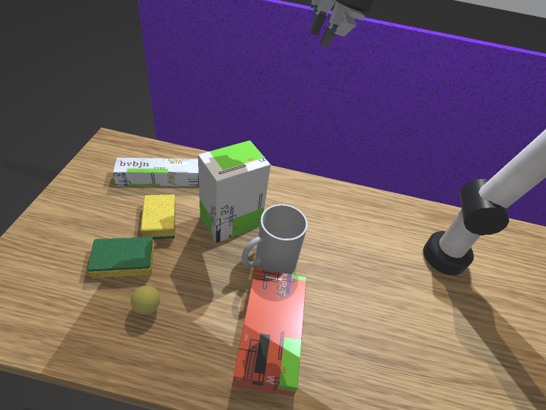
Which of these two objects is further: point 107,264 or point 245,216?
point 245,216

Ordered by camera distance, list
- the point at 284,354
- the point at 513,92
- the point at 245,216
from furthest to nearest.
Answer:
the point at 513,92 → the point at 245,216 → the point at 284,354

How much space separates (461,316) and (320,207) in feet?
1.053

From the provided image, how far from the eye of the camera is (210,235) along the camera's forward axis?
2.297 feet

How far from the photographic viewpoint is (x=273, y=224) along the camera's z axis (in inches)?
25.78

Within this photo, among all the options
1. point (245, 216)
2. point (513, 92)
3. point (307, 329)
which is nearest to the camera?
point (307, 329)

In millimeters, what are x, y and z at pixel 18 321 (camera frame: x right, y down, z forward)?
(-372, 170, 553)

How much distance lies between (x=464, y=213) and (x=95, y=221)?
643 millimetres

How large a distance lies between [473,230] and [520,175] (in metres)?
0.116

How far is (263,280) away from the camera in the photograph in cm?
60.4

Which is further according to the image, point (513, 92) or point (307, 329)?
point (513, 92)

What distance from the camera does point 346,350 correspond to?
580mm

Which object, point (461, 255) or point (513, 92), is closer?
point (461, 255)

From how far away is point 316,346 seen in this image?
580 mm

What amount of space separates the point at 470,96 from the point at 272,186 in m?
0.559

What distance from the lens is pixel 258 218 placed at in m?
0.707

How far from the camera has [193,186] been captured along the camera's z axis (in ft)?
2.563

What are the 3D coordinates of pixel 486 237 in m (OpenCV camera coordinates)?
(0.442, 0.068, 0.779)

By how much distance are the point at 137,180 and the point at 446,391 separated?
2.125 feet

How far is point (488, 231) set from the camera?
0.611 metres

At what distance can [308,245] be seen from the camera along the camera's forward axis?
2.330 ft

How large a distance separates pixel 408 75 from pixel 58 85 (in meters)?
2.045

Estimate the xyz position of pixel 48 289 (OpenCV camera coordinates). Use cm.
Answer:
(-35.1, 13.3, 59.2)
